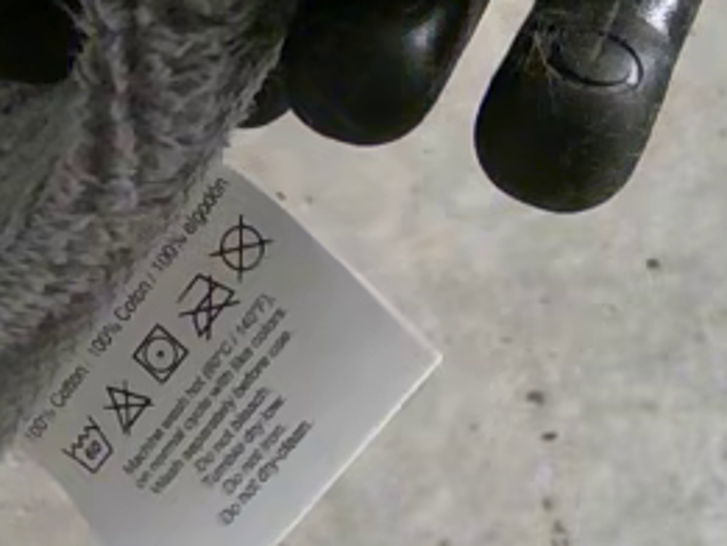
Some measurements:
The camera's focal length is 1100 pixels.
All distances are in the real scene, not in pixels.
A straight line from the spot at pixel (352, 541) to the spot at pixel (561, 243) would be 0.24 metres long.
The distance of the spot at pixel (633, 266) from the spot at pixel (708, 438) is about 0.12 metres.
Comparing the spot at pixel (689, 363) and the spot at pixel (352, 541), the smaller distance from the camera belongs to the spot at pixel (352, 541).
